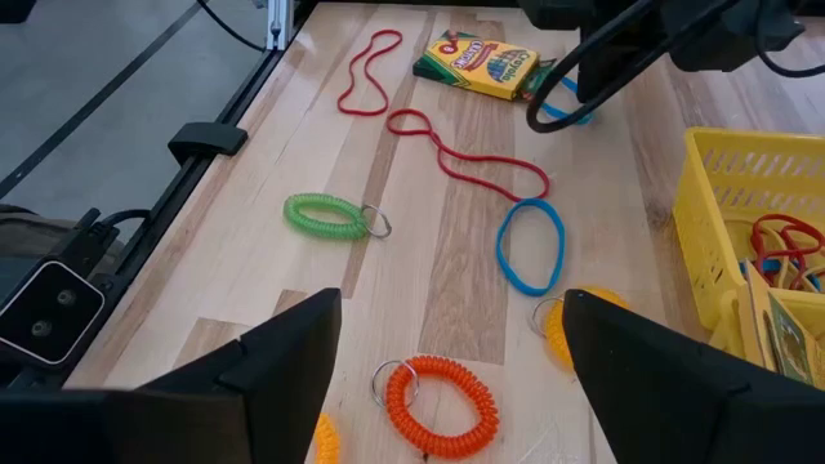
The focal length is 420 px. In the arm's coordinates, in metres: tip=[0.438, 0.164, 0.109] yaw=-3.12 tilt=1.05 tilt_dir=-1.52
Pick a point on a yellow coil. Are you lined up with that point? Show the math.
Yellow coil: pixel (328, 442)
Going straight down, the gripper lands at: (449, 430)
Gap right in the image ≈ -0.058 m
Gap up in the image ≈ -0.006 m
Image right, in the arm's axes = (cos(yaw), sin(yaw)) = (cos(-3.12), sin(-3.12)) = (-1.000, -0.022)
Image up, in the arm's axes = (-sin(yaw), cos(yaw)) = (0.022, -1.000)
Move = gap right × image right + gap up × image up = -0.058 × (-1.000, -0.022) + (-0.006) × (0.022, -1.000) = (0.058, 0.007) m
New position = tip + move = (0.438, 0.164) + (0.058, 0.007) = (0.496, 0.171) m
Length of the move = √(0.058² + 0.007²) = 0.058 m
Lined up (within 0.02 m)? 0.058 ≥ 0.02, so no
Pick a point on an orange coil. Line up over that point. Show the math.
Orange coil: pixel (471, 442)
Going straight down, the gripper lands at: (449, 430)
Gap right in the image ≈ 0.009 m
Gap up in the image ≈ -0.006 m
Image right, in the arm's axes = (cos(yaw), sin(yaw)) = (cos(-3.12), sin(-3.12)) = (-1.000, -0.022)
Image up, in the arm's axes = (-sin(yaw), cos(yaw)) = (0.022, -1.000)
Move = gap right × image right + gap up × image up = 0.009 × (-1.000, -0.022) + (-0.006) × (0.022, -1.000) = (-0.009, 0.006) m
New position = tip + move = (0.438, 0.164) + (-0.009, 0.006) = (0.429, 0.170) m
Length of the move = √((-0.009)² + 0.006²) = 0.011 m
Lined up before the move (within 0.02 m)? 0.011 < 0.02, so yes
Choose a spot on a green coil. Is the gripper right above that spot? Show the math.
Green coil: pixel (351, 231)
Going straight down, the gripper lands at: (449, 430)
Gap right in the image ≈ -0.057 m
Gap up in the image ≈ 0.120 m
Image right, in the arm's axes = (cos(yaw), sin(yaw)) = (cos(-3.12), sin(-3.12)) = (-1.000, -0.022)
Image up, in the arm's axes = (-sin(yaw), cos(yaw)) = (0.022, -1.000)
Move = gap right × image right + gap up × image up = -0.057 × (-1.000, -0.022) + 0.120 × (0.022, -1.000) = (0.060, -0.119) m
New position = tip + move = (0.438, 0.164) + (0.060, -0.119) = (0.498, 0.045) m
Length of the move = √(0.060² + (-0.119)²) = 0.133 m
Lined up (within 0.02 m)? 0.133 ≥ 0.02, so no
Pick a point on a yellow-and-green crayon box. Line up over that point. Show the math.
Yellow-and-green crayon box: pixel (473, 63)
Going straight down, the gripper lands at: (449, 430)
Gap right in the image ≈ 0.036 m
Gap up in the image ≈ 0.297 m
Image right, in the arm's axes = (cos(yaw), sin(yaw)) = (cos(-3.12), sin(-3.12)) = (-1.000, -0.022)
Image up, in the arm's axes = (-sin(yaw), cos(yaw)) = (0.022, -1.000)
Move = gap right × image right + gap up × image up = 0.036 × (-1.000, -0.022) + 0.297 × (0.022, -1.000) = (-0.029, -0.298) m
New position = tip + move = (0.438, 0.164) + (-0.029, -0.298) = (0.409, -0.134) m
Length of the move = √((-0.029)² + (-0.298)²) = 0.299 m
Lined up before the move (within 0.02 m)? 0.299 ≥ 0.02, so no
